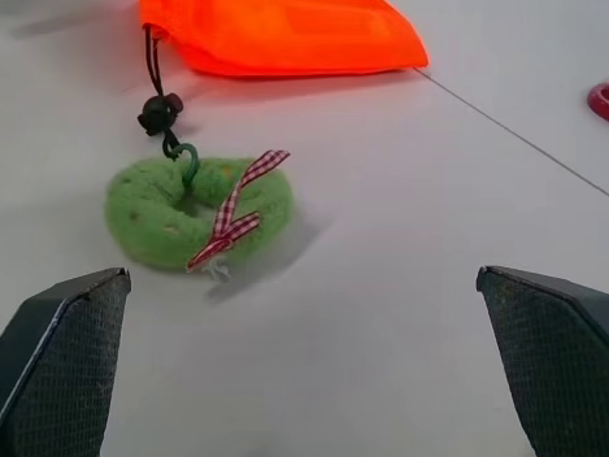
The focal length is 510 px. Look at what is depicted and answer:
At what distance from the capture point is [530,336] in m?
0.09

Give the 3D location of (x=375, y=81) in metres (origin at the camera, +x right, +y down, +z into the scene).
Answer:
(0.049, -0.102, 0.368)

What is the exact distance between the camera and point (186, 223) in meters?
0.20

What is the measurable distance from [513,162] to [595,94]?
0.13 m

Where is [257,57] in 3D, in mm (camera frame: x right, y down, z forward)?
(-28, -100, 306)

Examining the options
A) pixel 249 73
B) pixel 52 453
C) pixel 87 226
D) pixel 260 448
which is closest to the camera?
pixel 52 453

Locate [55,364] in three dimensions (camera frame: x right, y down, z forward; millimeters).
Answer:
(-33, 18, 64)

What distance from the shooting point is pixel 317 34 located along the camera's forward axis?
33.1 cm

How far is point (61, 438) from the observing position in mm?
64

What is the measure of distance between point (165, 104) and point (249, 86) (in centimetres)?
7.6

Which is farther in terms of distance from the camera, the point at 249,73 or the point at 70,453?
the point at 249,73

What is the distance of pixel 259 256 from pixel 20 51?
0.20m

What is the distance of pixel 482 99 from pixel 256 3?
0.17m

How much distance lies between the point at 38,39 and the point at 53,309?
29.3 cm

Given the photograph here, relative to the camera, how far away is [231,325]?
0.18 m

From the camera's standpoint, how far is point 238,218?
0.656ft

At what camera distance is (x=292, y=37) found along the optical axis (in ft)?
1.05

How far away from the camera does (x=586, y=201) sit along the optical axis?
12.11 inches

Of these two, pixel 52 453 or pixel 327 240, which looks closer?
pixel 52 453

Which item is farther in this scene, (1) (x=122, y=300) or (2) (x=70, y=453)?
(1) (x=122, y=300)

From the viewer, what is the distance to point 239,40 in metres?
0.30

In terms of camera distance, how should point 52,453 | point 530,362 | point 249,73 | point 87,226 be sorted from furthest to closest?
point 249,73
point 87,226
point 530,362
point 52,453

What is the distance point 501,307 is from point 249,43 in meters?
0.25
